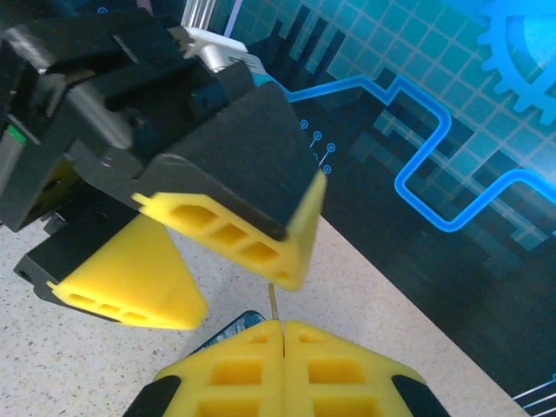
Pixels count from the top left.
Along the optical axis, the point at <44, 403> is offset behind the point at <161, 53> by 204 millimetres.
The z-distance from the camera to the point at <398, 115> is 562 millimetres.
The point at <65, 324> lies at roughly 347 millimetres from the camera.
